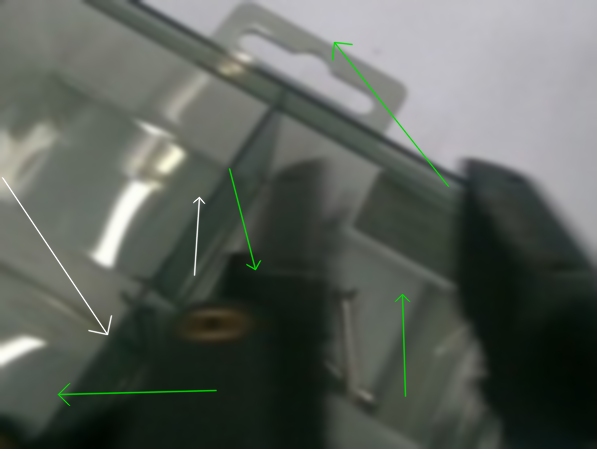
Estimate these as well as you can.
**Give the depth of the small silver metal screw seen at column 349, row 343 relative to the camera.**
Around 15.8 centimetres

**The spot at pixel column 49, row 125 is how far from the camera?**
Around 16.9 centimetres

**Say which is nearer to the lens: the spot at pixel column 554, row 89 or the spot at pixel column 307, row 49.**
The spot at pixel column 307, row 49

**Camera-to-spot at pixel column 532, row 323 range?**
Around 7.3 centimetres

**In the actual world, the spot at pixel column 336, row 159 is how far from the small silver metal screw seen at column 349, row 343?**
Around 4.3 centimetres

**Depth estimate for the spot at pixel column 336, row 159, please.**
Around 14.3 centimetres

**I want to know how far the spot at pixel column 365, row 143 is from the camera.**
Around 13.8 centimetres

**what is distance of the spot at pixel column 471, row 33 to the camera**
Around 20.1 centimetres

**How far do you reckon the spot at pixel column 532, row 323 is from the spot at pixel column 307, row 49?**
Around 9.3 centimetres

